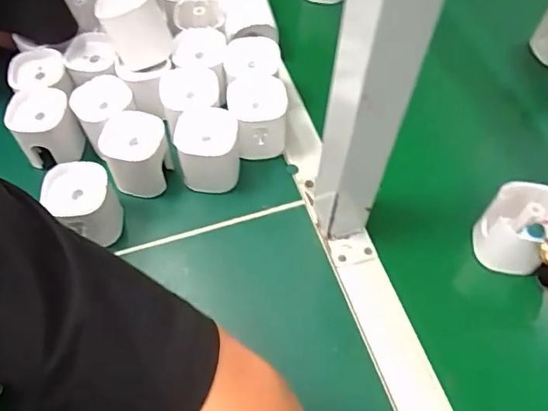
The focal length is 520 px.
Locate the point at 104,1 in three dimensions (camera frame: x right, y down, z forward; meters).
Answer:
(-0.163, -0.196, 0.486)

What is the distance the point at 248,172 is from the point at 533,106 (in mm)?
337

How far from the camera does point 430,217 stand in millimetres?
512

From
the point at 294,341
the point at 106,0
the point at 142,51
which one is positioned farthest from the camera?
the point at 142,51

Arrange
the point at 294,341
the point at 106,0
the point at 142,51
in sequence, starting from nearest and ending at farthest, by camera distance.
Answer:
the point at 294,341, the point at 106,0, the point at 142,51

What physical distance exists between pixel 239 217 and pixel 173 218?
6.6 cm

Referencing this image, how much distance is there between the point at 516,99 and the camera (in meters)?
0.601

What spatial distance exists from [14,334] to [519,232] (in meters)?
0.382

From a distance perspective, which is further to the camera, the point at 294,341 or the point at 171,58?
the point at 171,58

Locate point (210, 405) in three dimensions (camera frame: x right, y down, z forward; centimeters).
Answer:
(-2.9, 9.2, 23.4)

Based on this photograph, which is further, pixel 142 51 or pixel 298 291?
pixel 142 51

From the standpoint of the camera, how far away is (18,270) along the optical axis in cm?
20.3

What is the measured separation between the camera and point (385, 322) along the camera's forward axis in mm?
444

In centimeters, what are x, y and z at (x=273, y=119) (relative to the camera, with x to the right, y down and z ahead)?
(-0.1, -8.0, 47.9)

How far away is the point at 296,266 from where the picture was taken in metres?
0.473

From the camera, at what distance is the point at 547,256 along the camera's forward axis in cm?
41.9

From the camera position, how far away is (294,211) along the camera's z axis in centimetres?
49.8

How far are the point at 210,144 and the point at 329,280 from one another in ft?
0.546

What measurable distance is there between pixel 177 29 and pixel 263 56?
0.097 metres

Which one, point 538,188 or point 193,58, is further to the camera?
point 193,58

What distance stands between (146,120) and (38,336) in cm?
30.3

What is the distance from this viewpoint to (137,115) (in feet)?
1.568

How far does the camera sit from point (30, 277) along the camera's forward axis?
0.205 meters
